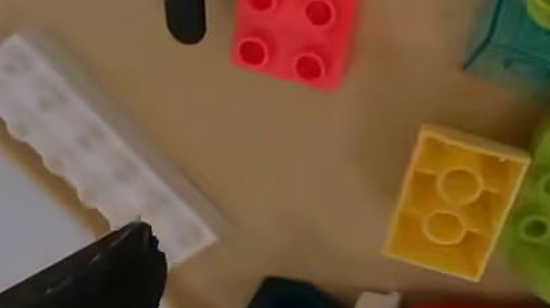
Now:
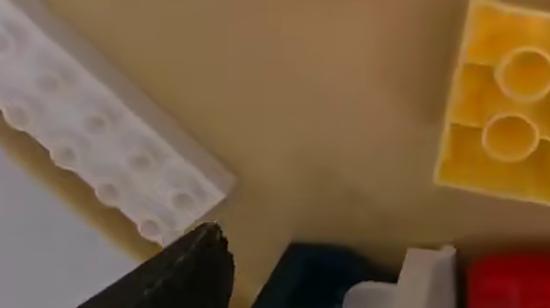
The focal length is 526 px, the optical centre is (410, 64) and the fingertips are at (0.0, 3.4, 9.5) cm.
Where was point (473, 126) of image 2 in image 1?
[417, 215]
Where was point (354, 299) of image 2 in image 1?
out of view
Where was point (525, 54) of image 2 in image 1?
[459, 171]
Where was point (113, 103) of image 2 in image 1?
[135, 161]
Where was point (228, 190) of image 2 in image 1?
[222, 235]
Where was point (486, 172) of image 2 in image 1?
[424, 248]
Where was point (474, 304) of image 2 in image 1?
out of view
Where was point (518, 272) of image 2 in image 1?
out of view
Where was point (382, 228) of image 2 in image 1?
[343, 273]
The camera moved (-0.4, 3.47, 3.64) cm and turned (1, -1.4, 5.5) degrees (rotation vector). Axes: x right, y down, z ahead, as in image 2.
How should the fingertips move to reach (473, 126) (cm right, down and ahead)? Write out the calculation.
Match in image 1: (417, 215)
Lens distortion: small
With the camera's turn undone = (417, 215) rotated by (-1, 1.4, -5.5) degrees = (445, 223)
Shift in y = 223 − 126 = 97 px
Pixels from centre = 223 − 64 = 159 px
Depth = (focal length × move down − pixels from centre × move ahead) ÷ shift = (526 × 3.47 − 159 × 3.64) ÷ 97 = (1825.22 − 578.76) ÷ 97 = 1246.46 ÷ 97 = 12.9 cm
Right of the camera = (x − centre x) × depth ÷ focal length = (473 − 410) × 12.9 ÷ 526 = 1.5 cm
Down from the camera = (y − centre y) × depth ÷ focal length = (126 − 64) × 12.9 ÷ 526 = 1.5 cm
From the fingertips = (right, down, depth) − fingertips = (1.5, 1.5, 12.9) − (0.0, 3.4, 9.5) = (1.5, -1.9, 3.4) cm
Would the fingertips close on that exact spot? no
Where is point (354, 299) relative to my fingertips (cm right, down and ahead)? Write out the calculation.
Match in image 1: out of view, so can't triangulate
Depth ≈ 15.3 cm
Right of the camera = (x − centre x) × depth ÷ focal length = (354 − 410) × 15.3 ÷ 526 = -1.6 cm
Down from the camera = (y − centre y) × depth ÷ focal length = (299 − 64) × 15.3 ÷ 526 = 6.8 cm
From the fingertips = (right, down, depth) − fingertips = (-1.6, 6.8, 15.3) − (0.0, 3.4, 9.5) = (-1.6, 3.4, 5.8) cm
Would the fingertips close on that exact spot? no
